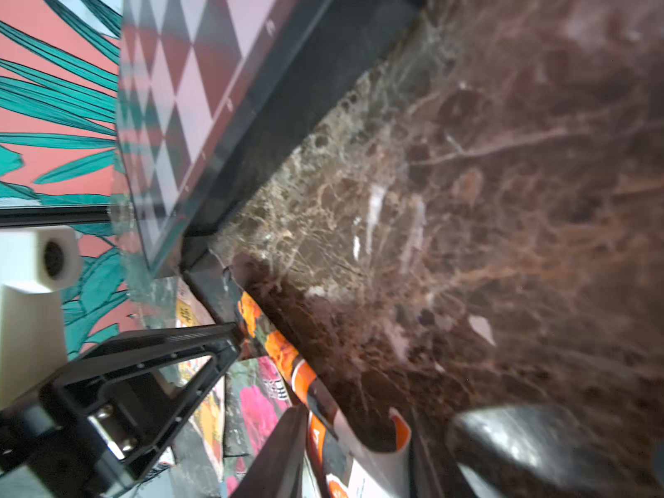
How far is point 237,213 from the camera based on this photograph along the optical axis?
174 millimetres

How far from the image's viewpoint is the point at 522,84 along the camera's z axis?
0.060 metres

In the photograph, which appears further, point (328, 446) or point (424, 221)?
point (328, 446)

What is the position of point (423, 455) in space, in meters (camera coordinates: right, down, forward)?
(0.023, 0.047, 0.066)

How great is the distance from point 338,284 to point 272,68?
74mm

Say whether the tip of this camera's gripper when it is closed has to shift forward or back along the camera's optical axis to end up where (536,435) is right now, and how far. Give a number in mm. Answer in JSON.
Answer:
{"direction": "back", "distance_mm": 27}

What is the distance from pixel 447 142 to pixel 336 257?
0.193 ft

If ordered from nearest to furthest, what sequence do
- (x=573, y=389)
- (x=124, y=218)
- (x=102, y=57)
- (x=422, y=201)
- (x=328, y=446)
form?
(x=573, y=389) → (x=422, y=201) → (x=328, y=446) → (x=102, y=57) → (x=124, y=218)

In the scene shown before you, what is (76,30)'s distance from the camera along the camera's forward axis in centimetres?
32.9

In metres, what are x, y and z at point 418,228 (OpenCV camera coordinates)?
(0.027, -0.006, 0.085)

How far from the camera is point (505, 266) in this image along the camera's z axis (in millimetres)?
68

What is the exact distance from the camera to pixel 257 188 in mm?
146

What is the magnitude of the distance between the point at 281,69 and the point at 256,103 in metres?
0.016

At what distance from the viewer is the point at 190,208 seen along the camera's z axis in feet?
0.500

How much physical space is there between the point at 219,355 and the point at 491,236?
0.549ft

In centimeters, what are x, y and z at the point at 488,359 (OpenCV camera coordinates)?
(4.4, 2.9, 7.4)

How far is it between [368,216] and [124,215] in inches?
21.76

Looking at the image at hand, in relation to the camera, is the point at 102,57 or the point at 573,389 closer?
the point at 573,389

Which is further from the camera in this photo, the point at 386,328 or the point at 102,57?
the point at 102,57

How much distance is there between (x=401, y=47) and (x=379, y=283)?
6.9 centimetres

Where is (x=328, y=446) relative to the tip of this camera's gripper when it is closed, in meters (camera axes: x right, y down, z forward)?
(-0.009, 0.016, 0.010)

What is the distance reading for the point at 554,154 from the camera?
57 millimetres

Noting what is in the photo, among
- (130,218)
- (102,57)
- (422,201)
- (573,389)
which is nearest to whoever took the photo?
(573,389)

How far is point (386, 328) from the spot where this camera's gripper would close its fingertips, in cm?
3.0

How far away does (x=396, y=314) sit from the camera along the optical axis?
96 mm

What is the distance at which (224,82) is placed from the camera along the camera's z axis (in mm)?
101

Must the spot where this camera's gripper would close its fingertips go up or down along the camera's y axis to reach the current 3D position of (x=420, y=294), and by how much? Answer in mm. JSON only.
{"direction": "up", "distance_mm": 39}
